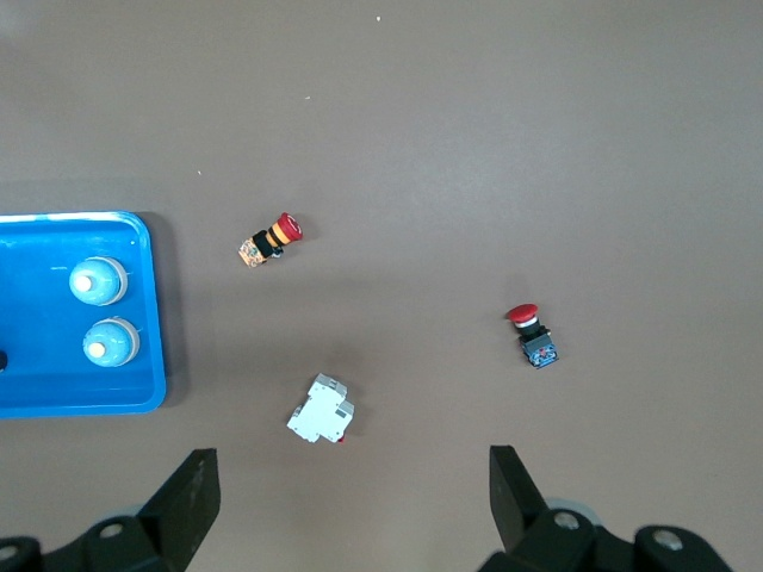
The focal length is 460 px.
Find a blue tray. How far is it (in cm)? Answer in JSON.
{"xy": [49, 378], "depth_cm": 63.0}
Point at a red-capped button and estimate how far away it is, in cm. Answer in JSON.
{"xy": [520, 315], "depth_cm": 57.5}
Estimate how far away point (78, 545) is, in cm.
10.1
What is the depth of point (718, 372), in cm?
61.1
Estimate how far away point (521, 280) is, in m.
0.599
